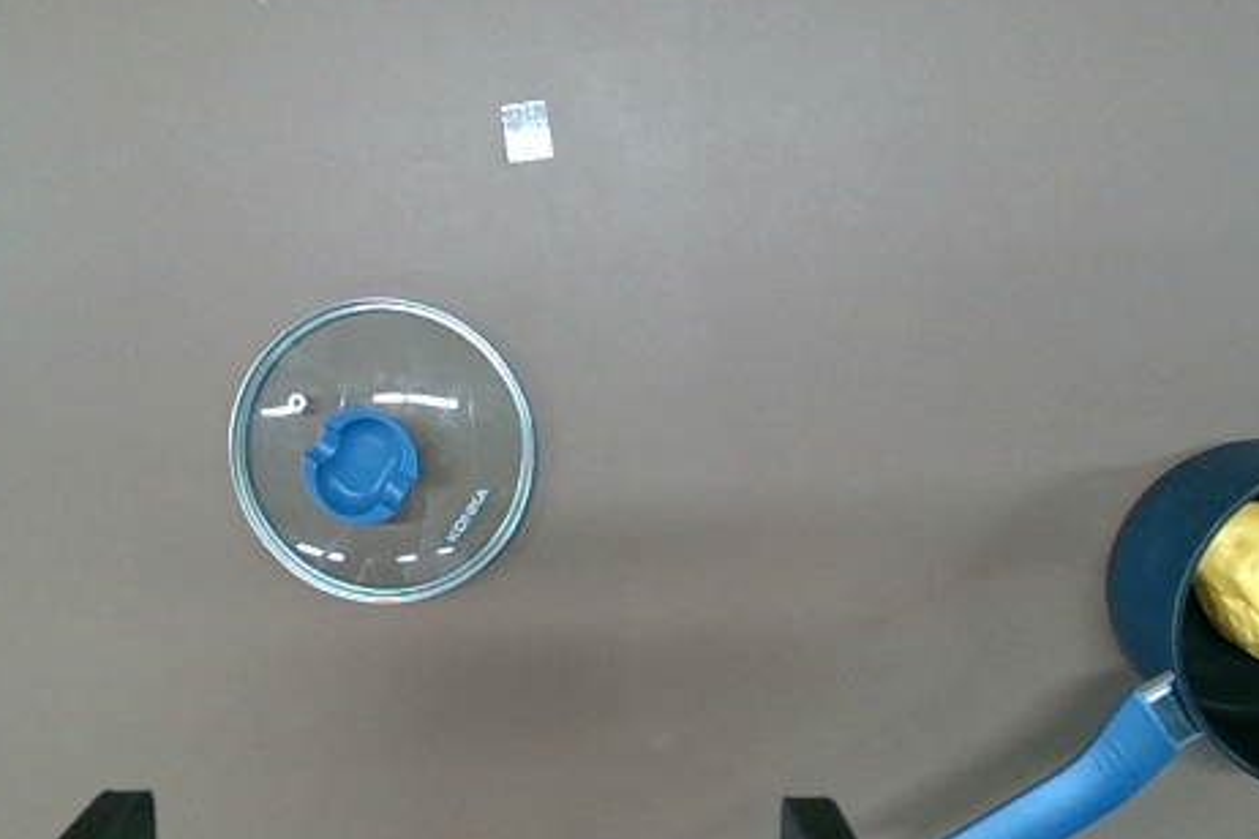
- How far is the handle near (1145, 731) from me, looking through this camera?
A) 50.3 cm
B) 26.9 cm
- A)
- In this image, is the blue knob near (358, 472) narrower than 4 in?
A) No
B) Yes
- B)
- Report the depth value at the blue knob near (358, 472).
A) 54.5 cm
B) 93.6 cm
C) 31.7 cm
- A)
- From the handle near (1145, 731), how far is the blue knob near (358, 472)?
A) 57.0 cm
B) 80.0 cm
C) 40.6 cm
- C)
